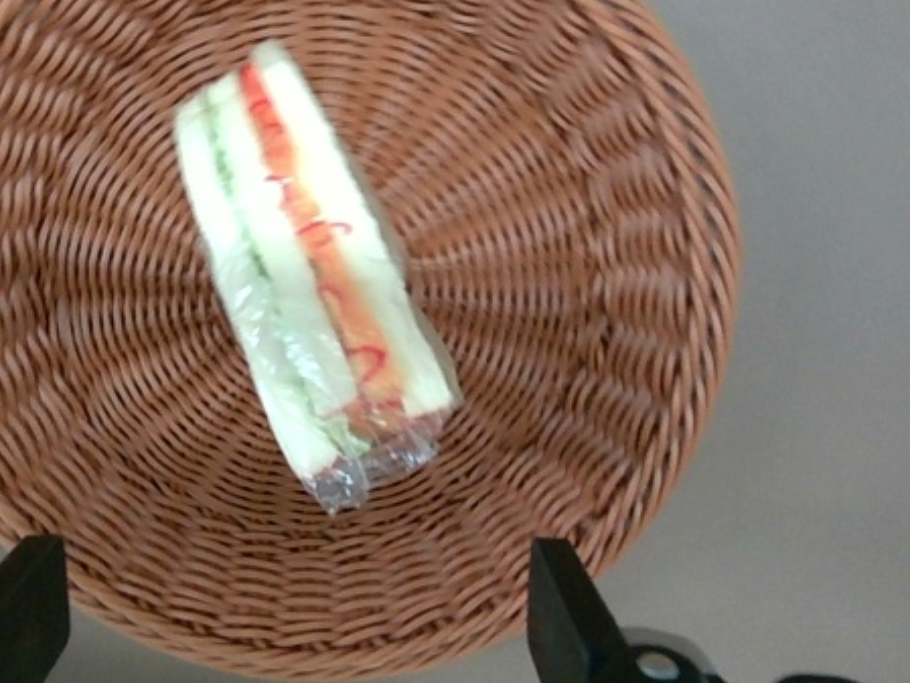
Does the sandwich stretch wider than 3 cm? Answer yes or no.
yes
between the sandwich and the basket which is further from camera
the basket
